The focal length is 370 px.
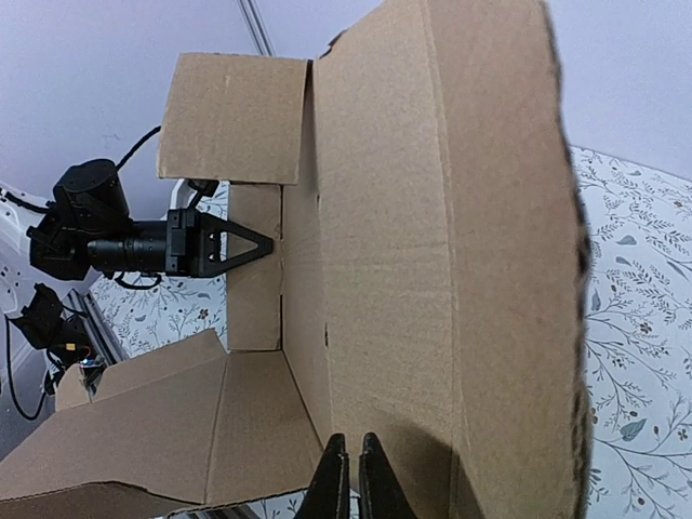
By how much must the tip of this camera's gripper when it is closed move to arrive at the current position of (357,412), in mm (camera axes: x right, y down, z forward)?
(2, 3, 32)

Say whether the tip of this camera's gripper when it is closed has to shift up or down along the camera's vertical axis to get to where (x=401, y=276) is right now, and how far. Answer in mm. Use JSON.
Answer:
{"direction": "up", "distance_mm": 48}

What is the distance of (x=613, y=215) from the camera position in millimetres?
424

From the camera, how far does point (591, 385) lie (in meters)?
0.296

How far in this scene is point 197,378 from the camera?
12.96 inches

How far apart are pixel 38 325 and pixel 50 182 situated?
1.068ft

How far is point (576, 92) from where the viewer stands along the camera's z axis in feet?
1.564

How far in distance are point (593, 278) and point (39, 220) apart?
0.643 meters

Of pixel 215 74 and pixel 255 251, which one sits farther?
pixel 255 251

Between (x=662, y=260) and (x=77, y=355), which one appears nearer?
(x=662, y=260)

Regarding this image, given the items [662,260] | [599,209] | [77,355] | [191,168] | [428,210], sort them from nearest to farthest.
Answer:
[428,210] → [191,168] → [662,260] → [599,209] → [77,355]

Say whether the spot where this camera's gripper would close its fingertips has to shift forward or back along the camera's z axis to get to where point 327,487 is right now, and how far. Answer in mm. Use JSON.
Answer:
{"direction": "back", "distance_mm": 26}

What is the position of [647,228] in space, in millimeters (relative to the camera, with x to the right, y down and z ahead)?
(413, -40, 391)

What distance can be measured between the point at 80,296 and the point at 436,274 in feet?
2.710

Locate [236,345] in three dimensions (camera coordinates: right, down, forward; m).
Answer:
(-0.118, 0.094, 0.374)

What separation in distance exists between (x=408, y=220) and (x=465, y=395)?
4.7 centimetres

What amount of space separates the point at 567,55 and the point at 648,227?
288 mm

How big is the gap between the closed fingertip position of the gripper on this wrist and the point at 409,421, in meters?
0.019

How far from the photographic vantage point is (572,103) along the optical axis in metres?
0.496

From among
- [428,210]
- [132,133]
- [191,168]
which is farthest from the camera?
[132,133]

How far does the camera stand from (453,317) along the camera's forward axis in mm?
85

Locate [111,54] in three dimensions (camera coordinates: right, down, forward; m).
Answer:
(-0.493, -0.424, 0.581)

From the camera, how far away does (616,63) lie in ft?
1.297

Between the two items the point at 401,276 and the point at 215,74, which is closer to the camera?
the point at 401,276

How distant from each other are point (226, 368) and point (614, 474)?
39.1cm

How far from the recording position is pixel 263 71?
0.137 meters

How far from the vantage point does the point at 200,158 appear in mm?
130
